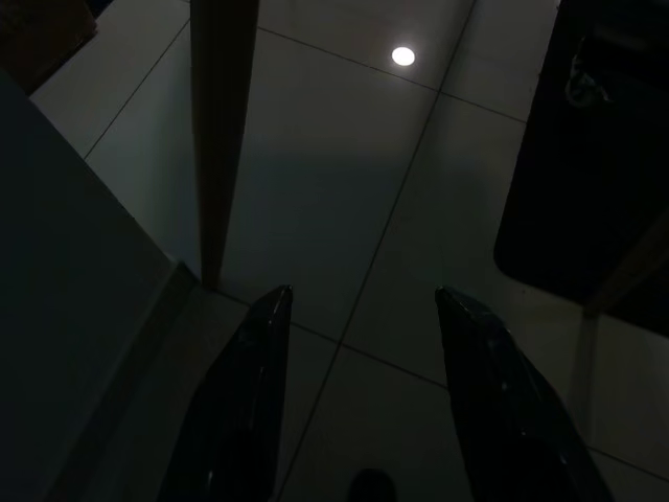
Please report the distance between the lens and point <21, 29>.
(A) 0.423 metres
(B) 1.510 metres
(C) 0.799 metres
C

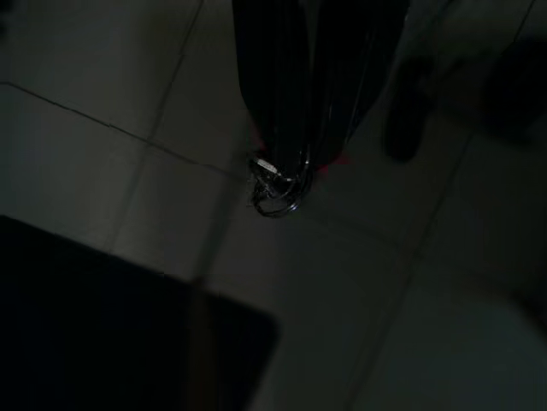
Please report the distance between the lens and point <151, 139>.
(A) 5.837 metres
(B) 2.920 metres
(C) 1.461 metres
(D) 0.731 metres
D

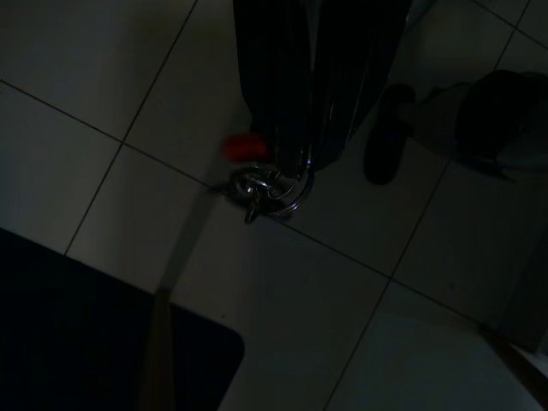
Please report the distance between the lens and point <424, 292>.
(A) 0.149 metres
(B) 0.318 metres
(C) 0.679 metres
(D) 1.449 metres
C

